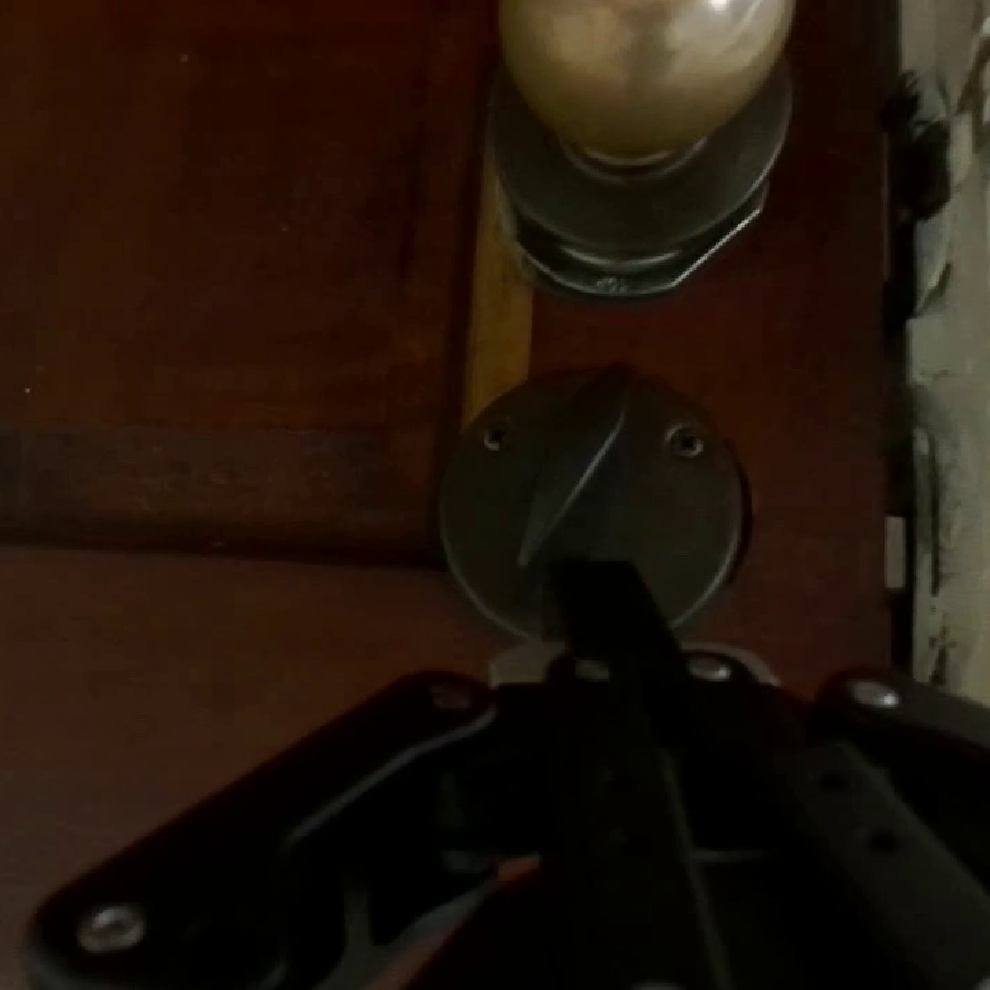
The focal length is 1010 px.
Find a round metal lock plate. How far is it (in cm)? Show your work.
Location: (596, 476)
Edges: (438, 514), (744, 489)
Size in pixels = sqrt((744 - 438)**2 + (514 - 489)**2) = 307 px
True size ~ 6.2 cm
Depth = focal length * true size / size in pixels = 1010 * 6.2 / 307 = 20.4 cm
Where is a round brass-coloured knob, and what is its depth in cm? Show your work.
Location: (638, 70)
Edges: (516, 81), (765, 81)
Size in pixels = 765 - 516 = 249 px
True size ~ 4.4 cm
Depth = focal length * true size / size in pixels = 1010 * 4.4 / 249 = 17.8 cm
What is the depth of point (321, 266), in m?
0.264
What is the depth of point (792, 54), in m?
0.239
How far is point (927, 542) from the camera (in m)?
0.205
